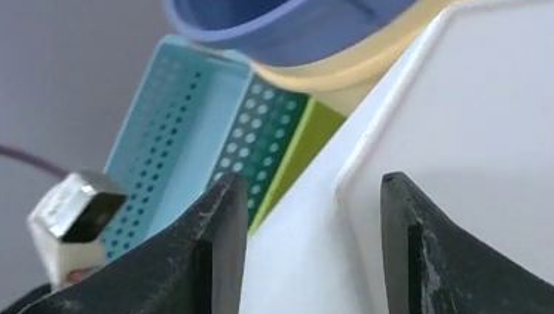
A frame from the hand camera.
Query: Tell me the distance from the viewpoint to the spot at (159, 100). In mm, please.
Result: approximately 774 mm
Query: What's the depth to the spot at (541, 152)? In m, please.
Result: approximately 0.168 m
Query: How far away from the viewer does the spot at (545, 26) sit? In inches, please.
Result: approximately 7.2 in
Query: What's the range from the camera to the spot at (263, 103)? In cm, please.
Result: approximately 59.6 cm
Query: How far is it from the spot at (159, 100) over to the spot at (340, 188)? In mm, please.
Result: approximately 642 mm
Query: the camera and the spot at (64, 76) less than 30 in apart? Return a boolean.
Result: false
